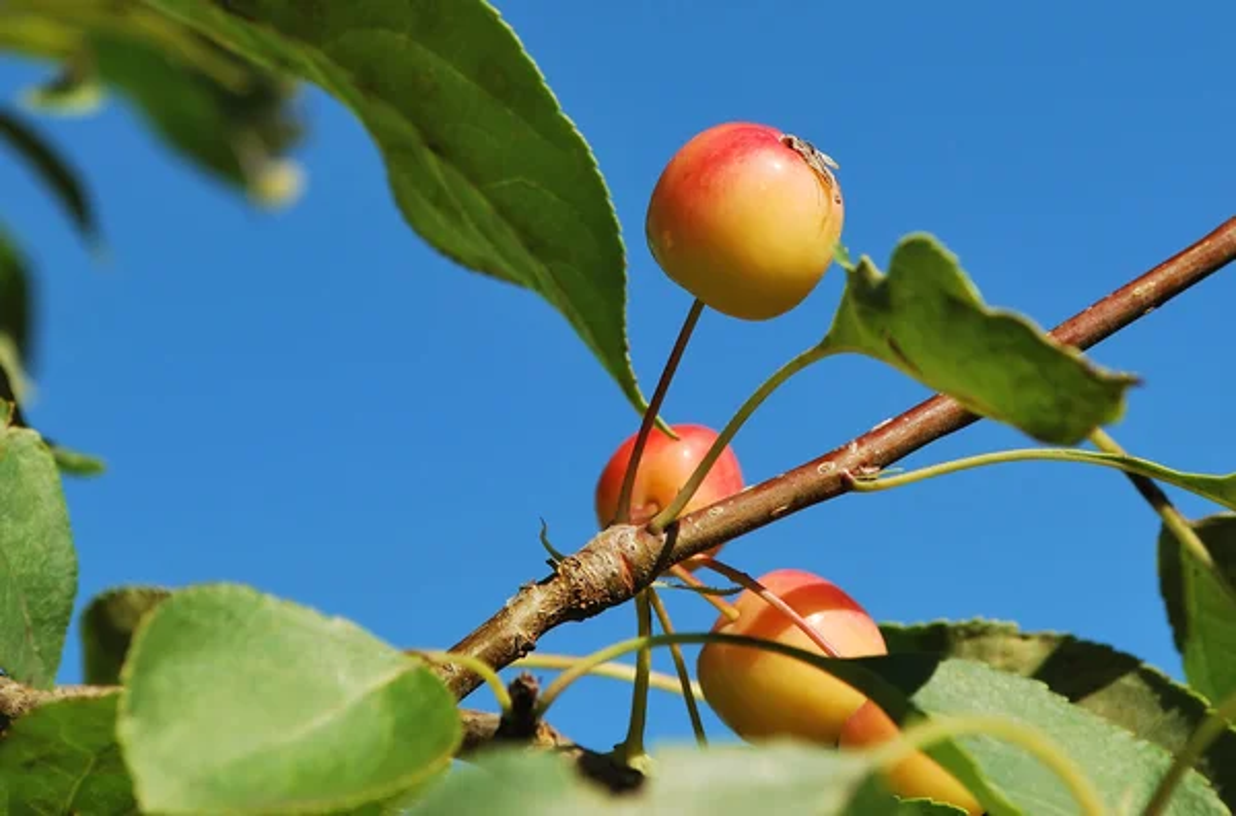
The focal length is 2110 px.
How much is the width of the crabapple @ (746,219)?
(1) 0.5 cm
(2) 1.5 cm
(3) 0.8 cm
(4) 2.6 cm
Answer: 4
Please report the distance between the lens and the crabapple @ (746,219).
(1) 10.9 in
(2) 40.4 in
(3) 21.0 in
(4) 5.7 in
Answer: 1
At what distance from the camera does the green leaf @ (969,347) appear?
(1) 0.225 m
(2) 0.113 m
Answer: 1
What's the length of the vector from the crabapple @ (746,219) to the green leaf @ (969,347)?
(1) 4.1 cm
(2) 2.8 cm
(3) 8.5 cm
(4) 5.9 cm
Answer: 4
